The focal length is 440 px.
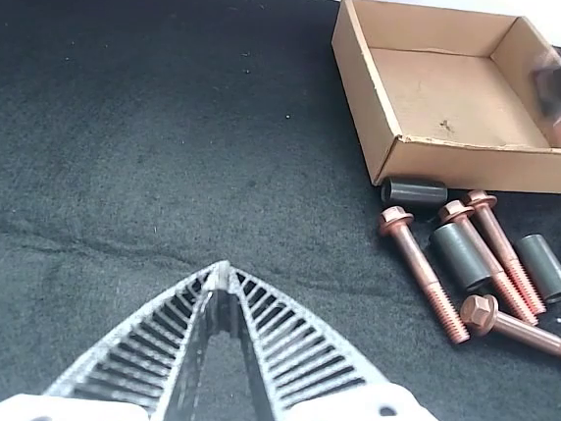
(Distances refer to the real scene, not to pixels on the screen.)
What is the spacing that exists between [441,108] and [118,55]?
0.23m

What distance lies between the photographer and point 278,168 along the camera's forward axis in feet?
0.86

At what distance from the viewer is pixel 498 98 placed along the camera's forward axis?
335mm

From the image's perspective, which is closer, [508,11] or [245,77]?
[245,77]

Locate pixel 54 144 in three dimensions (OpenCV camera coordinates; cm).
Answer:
(-12.5, -3.6, 24.2)

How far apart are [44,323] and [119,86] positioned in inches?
6.15

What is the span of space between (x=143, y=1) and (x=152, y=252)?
0.22m

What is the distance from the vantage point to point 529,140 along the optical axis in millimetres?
310

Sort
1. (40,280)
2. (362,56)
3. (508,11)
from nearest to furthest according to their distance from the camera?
(40,280)
(362,56)
(508,11)

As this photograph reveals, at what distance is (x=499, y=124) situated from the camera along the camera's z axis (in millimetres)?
315

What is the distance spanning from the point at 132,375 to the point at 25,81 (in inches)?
9.69

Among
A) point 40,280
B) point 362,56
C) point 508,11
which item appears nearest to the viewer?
point 40,280

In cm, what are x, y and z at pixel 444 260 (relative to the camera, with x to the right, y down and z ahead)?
(8.5, 2.6, 23.6)

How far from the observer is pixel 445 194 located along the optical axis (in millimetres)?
255

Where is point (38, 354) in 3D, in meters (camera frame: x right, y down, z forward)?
(-0.098, 0.058, 0.178)

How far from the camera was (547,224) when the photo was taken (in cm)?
27.1

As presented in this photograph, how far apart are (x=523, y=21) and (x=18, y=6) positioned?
0.37 meters

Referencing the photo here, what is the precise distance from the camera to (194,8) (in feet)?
1.13

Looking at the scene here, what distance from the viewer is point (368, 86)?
263mm

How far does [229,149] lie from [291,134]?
0.139 feet

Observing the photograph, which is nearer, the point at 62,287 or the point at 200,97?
the point at 62,287

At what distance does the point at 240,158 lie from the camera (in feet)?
0.86
